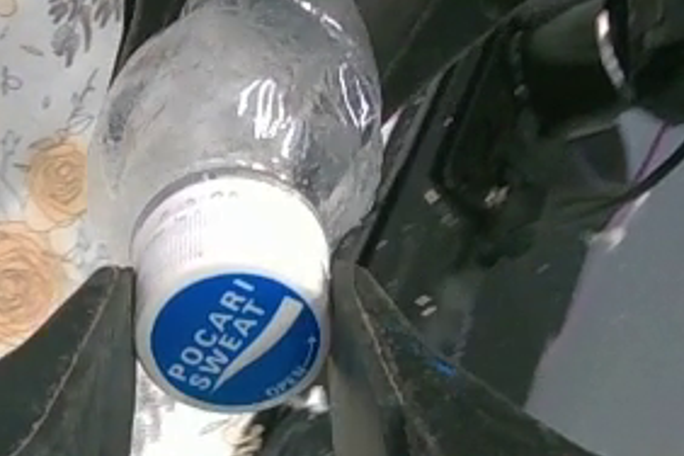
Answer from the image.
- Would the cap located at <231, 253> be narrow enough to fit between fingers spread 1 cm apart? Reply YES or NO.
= NO
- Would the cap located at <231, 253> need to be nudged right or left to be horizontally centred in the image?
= right
